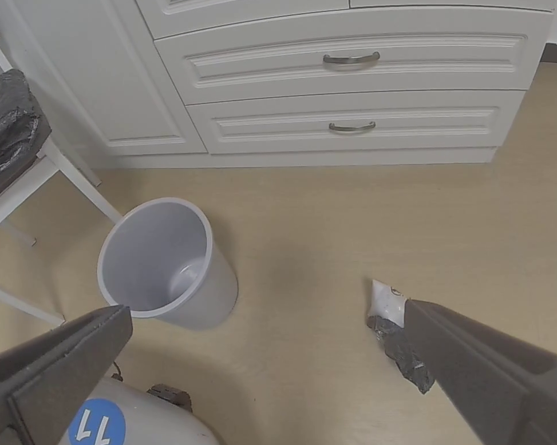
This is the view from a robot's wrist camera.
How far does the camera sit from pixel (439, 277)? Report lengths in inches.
Maybe 24.4 inches.
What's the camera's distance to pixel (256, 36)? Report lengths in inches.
Somewhere near 19.1 inches.
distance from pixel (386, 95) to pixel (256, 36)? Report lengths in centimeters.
I get 29.9 centimeters.
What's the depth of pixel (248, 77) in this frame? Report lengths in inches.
It's about 22.6 inches away.
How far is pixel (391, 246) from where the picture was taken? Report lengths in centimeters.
About 67.9 centimeters.
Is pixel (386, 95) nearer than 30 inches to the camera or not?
Yep
